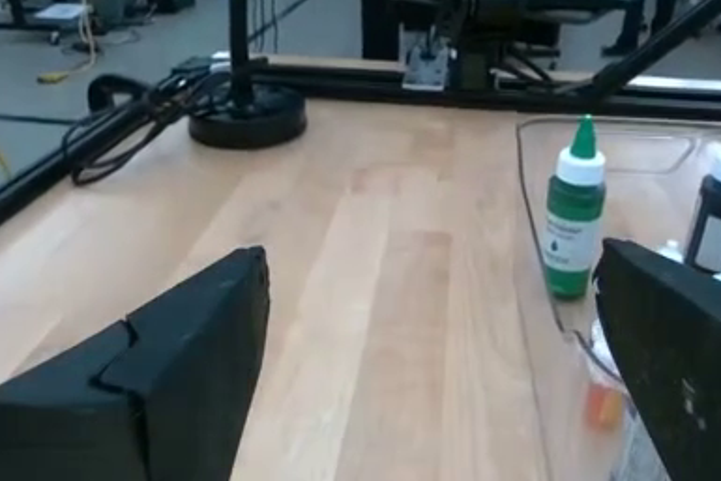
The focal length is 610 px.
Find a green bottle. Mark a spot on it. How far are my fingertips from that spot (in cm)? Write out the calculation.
Where the fingertips would meet: pixel (428, 258), depth: about 11.0 cm
Green bottle: pixel (573, 210), depth: about 37.1 cm
Ahead = object depth - fingertip depth = 37.1 - 11.0 = 26.1 cm
Right of the fingertips: about 11.4 cm
Down from the fingertips: about 1.7 cm
Distance = sqrt(ahead^2 + right^2 + down^2) = sqrt(26.1^2 + 11.4^2 + 1.7^2) = 28.5 cm
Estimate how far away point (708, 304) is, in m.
0.077
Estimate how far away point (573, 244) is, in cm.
38.0
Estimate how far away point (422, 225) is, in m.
0.493
